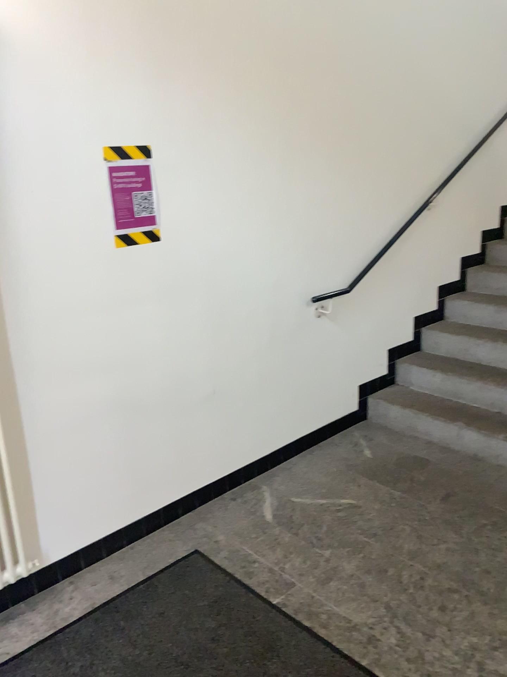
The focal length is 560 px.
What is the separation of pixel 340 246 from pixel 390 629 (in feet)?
6.31

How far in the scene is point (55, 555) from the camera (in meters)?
2.20

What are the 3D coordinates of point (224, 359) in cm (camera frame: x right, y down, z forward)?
(-13, 14, 267)

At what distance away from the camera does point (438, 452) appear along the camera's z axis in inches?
122

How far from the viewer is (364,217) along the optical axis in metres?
3.23

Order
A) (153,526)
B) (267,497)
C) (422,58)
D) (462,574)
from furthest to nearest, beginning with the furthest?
(422,58) → (267,497) → (153,526) → (462,574)

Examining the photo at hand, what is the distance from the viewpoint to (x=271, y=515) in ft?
8.51

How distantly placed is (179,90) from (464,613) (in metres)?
2.23

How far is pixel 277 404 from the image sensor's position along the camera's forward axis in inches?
118

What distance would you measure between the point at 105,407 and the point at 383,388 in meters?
1.92

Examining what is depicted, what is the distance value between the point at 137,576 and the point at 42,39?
1.97 meters

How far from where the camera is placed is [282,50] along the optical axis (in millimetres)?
2598

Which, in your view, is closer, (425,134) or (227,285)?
(227,285)

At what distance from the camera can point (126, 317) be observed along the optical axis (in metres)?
2.27

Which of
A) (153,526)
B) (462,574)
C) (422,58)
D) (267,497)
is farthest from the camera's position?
(422,58)

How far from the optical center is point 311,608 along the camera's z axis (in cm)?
202

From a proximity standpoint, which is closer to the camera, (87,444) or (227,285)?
(87,444)

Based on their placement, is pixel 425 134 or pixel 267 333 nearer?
pixel 267 333

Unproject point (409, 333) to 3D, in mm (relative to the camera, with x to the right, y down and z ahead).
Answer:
(1065, 15, 3818)

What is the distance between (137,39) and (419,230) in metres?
2.24

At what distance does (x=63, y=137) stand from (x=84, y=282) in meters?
0.52

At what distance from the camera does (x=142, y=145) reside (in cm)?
217

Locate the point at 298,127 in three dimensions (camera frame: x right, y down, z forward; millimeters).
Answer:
(225, -997, 2750)
